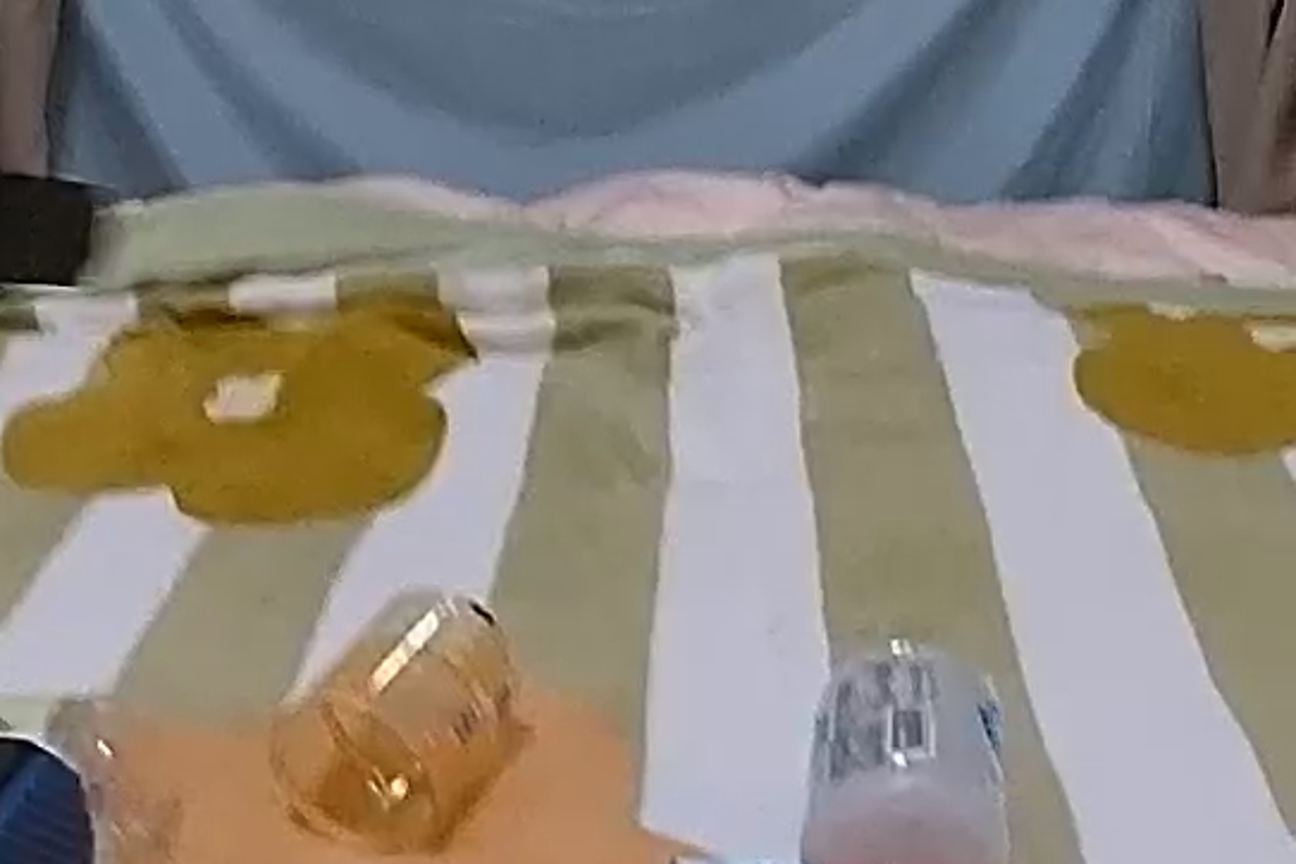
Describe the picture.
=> A clear, orange-tinted cup lies tipped over on a green and white striped cloth with mustard flower shapes, near another clear container, with blue fabric behind.
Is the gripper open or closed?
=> Can't tell from this view
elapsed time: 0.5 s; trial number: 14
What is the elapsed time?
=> The elapsed time is 0.5 s.
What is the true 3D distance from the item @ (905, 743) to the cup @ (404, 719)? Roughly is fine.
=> ~16 centimetres.
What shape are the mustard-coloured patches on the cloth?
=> They are rounded, lobed shapes like flowers.
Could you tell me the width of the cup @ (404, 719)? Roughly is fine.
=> ~6 centimetres.
